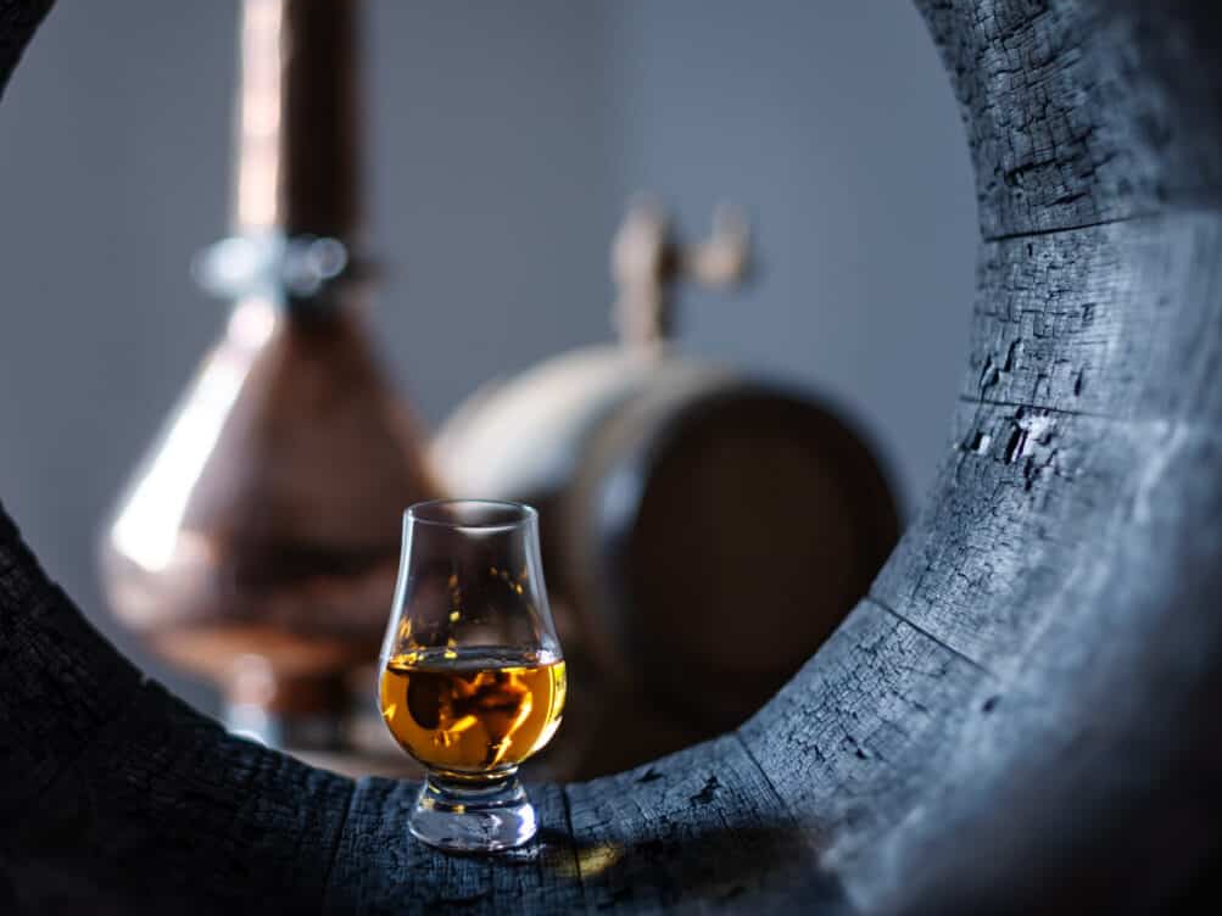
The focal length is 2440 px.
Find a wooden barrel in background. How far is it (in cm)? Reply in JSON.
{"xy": [674, 536], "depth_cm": 123.9}
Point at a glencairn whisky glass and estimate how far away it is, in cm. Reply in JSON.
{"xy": [472, 668], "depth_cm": 80.6}
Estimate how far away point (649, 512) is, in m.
1.232
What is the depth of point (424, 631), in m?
0.822
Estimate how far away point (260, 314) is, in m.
1.213
